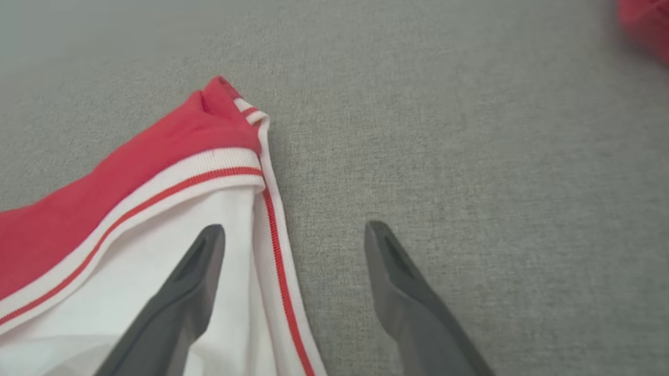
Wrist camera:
> Identify whichever of point <8, 241> and point <221, 45> lies farther from the camera. Answer in JSON.
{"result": "point <221, 45>"}
> Estimate the distance between the camera and point <336, 308>. Answer in cm. Answer in JSON.
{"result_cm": 12.3}
> which of point <444, 202> and point <166, 340> does the camera see from farther away
Answer in JSON.
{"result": "point <444, 202>"}
> Where along the depth axis is point <422, 263>, counting from the camera in cm? Answer in JSON.
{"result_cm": 12.4}
> What's the z-distance of point <338, 85> from the camera in cm? Answer in JSON.
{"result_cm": 17.9}
> I'm wondering how far point <166, 340> is from point <221, 45>. Answer in cm. Answer in JSON.
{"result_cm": 21.4}
